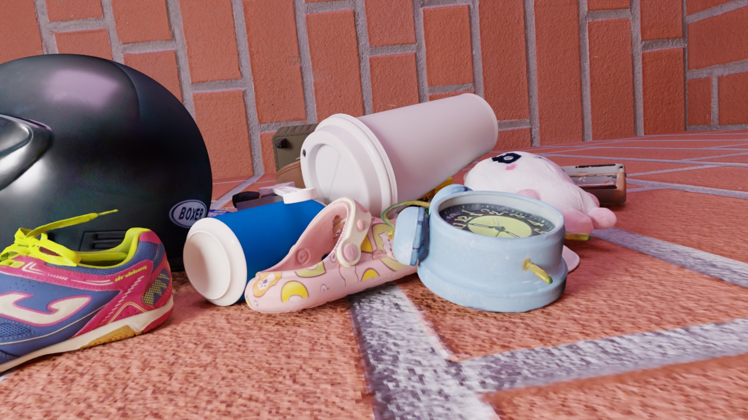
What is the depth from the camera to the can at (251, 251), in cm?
51.6
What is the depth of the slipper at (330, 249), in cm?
47.5
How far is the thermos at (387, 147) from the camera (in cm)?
60.9
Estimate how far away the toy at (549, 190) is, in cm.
59.2
